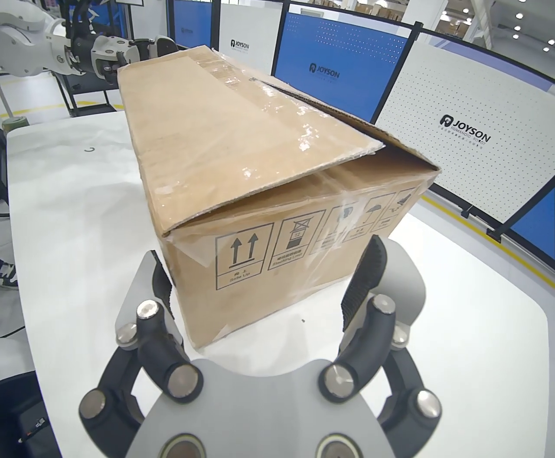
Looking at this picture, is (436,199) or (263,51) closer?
(436,199)

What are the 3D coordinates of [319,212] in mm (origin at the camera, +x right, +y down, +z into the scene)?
(30, -11, 123)

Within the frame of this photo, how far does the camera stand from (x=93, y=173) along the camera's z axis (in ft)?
1.16

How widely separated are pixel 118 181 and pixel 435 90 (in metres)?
2.42

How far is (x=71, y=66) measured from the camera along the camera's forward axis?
30.2 centimetres

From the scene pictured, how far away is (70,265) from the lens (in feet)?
0.77

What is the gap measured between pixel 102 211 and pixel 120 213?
25 mm

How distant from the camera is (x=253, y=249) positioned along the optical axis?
12.0cm

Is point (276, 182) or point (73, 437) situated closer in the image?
point (276, 182)

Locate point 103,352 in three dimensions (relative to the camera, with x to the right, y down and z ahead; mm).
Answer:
(-149, 108, 186)

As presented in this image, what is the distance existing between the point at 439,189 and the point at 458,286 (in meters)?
2.17

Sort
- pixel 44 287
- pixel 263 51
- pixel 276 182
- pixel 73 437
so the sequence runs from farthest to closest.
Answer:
pixel 263 51 > pixel 44 287 > pixel 73 437 > pixel 276 182

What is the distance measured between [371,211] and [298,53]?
2.97m

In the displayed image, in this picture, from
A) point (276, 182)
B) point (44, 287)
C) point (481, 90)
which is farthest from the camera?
point (481, 90)

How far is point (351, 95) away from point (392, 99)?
1.393 ft

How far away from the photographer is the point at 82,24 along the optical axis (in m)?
0.26

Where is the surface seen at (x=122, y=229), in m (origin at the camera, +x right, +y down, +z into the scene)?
(-0.200, -0.004, 0.284)

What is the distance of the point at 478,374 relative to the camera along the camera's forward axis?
23.4 centimetres

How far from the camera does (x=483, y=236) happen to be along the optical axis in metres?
1.69

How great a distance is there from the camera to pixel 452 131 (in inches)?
66.64

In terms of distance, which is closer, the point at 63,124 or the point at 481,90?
the point at 63,124

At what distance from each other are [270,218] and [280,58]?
3166 mm

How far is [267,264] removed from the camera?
0.462 feet
